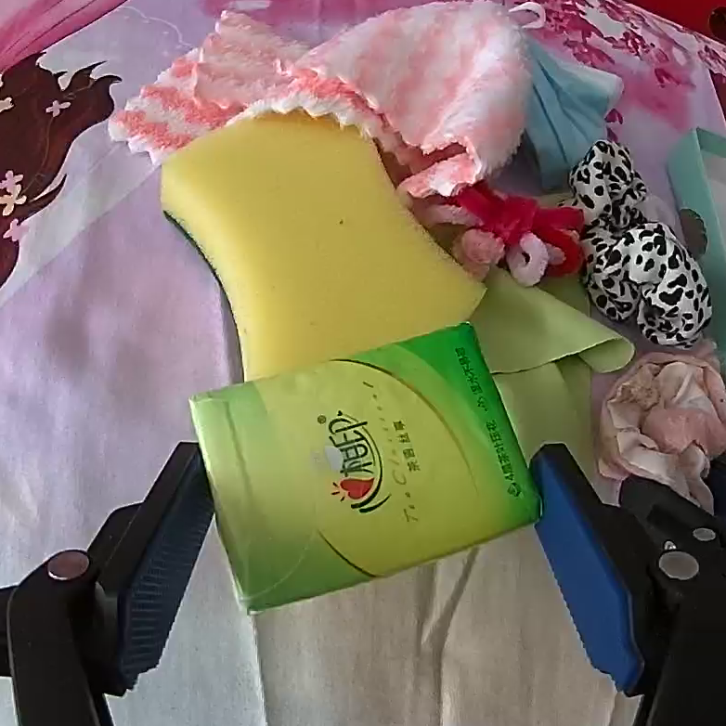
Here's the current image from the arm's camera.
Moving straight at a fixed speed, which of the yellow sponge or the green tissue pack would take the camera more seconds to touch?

The yellow sponge

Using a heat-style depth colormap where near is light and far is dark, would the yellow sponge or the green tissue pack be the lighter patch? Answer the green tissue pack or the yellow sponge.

The green tissue pack

